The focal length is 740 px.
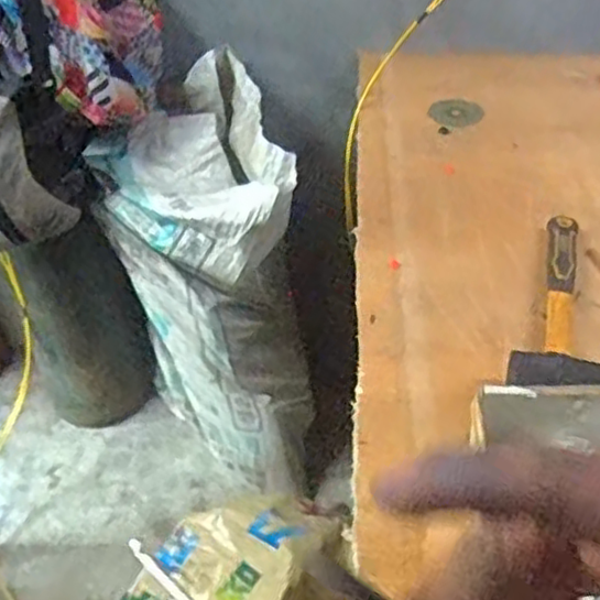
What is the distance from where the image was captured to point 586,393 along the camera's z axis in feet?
2.085

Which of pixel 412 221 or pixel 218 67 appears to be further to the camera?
pixel 218 67

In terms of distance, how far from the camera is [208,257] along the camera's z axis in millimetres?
1224

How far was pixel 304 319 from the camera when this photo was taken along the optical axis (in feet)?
5.021

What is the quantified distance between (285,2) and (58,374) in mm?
891

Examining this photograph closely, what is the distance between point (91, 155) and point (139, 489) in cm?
75.4

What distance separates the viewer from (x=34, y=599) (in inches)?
57.72

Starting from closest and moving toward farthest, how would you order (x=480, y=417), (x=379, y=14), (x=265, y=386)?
1. (x=480, y=417)
2. (x=379, y=14)
3. (x=265, y=386)

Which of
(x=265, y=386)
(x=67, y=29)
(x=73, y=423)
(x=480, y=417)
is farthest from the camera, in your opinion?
(x=73, y=423)

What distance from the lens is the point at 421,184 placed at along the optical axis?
101.5 cm

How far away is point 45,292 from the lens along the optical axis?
1497 millimetres

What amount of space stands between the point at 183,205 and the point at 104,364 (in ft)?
1.956

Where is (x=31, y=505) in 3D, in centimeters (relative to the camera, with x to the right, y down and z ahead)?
(-53.9, 40.8, 161.1)

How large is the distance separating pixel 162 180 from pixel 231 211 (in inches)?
8.50

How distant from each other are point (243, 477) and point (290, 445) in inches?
7.74

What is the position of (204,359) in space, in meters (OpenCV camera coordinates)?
(-0.171, 0.104, 1.395)

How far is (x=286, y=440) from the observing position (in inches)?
59.03

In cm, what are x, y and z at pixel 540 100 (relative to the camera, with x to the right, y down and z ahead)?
(42.7, -35.3, 125.7)

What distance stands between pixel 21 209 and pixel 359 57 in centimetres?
66.4

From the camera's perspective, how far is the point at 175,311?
134.1cm

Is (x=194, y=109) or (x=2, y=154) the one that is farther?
(x=194, y=109)

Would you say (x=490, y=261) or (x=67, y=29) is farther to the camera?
(x=67, y=29)

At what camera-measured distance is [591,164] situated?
107.9 centimetres
